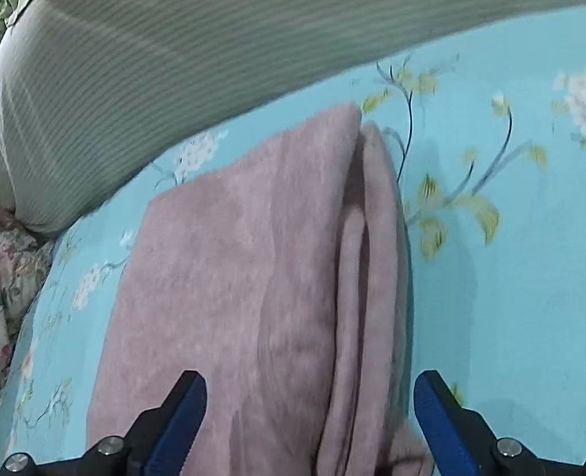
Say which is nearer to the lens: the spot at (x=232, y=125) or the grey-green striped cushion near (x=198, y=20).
the grey-green striped cushion near (x=198, y=20)
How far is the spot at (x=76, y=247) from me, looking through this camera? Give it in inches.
20.6 in
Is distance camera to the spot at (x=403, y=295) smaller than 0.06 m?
nope
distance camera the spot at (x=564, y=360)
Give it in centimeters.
10.5 cm
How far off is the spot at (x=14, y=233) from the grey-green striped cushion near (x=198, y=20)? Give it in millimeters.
667 mm
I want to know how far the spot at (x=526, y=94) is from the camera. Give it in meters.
0.188 m
